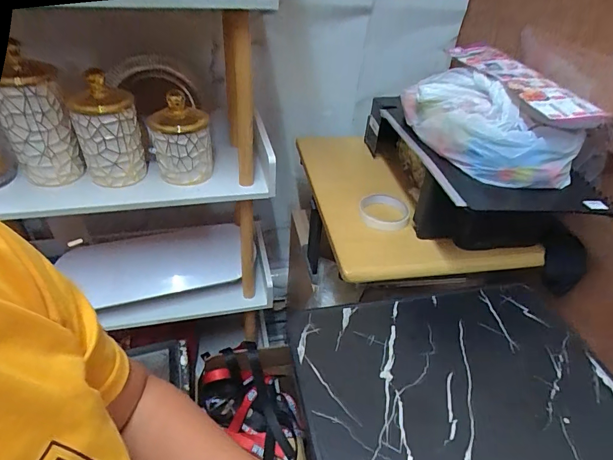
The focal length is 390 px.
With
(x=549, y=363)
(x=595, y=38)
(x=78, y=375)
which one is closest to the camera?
(x=78, y=375)

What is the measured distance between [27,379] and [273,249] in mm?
1062

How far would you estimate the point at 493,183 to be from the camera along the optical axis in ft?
1.873

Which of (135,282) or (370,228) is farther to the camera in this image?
(135,282)

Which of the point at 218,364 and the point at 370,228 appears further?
the point at 218,364

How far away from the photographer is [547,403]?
471 mm

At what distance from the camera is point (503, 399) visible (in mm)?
469

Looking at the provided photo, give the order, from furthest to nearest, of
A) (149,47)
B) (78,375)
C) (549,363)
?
(149,47) > (549,363) > (78,375)

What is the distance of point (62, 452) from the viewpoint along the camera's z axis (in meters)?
0.212

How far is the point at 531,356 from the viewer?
1.708ft

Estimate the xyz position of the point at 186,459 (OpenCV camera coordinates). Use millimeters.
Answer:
(-101, 193, 332)

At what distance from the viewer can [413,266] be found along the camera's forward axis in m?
0.609

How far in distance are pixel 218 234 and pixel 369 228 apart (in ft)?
1.459

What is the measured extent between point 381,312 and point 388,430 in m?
0.166

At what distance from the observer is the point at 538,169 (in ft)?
1.766

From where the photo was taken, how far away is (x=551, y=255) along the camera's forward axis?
65.2cm

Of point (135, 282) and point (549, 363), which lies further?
point (135, 282)

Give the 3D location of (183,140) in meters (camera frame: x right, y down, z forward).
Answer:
(-0.225, -0.165, 0.727)

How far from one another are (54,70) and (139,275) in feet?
1.467

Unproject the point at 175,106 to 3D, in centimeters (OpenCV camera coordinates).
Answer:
(-24.3, -22.9, 73.5)

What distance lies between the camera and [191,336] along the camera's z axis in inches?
44.85

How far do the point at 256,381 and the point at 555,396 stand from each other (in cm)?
72.2

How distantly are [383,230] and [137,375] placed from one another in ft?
1.417
